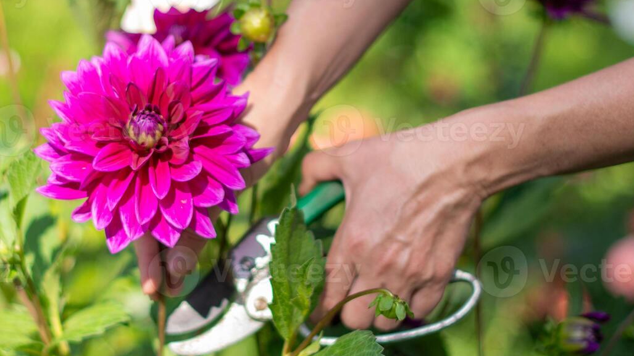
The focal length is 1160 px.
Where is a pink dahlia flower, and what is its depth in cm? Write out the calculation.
Pixel: (149, 143)
Endpoints: (36, 150), (257, 136)
Span in pixels = √((257 − 36)² + (150 − 136)²) = 221 px
Physical span ≈ 12.7 cm
Depth = focal length × physical span ÷ span in pixels = 1160 × 12.7 ÷ 221 = 66.7 cm
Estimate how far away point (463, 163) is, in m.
0.723
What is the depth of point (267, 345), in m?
0.803
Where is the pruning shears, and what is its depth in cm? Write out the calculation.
Pixel: (253, 293)
Endpoints: (168, 317), (471, 274)
Span in pixels = √((471 − 168)² + (317 − 274)²) = 306 px
Physical span ≈ 19.6 cm
Depth = focal length × physical span ÷ span in pixels = 1160 × 19.6 ÷ 306 = 74.3 cm
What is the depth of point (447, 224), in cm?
74.0
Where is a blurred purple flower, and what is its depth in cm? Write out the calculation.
Pixel: (199, 36)
Endpoints: (110, 31), (250, 58)
Span in pixels = √((250 − 110)² + (58 − 31)²) = 143 px
Physical span ≈ 9.3 cm
Depth = focal length × physical span ÷ span in pixels = 1160 × 9.3 ÷ 143 = 75.4 cm
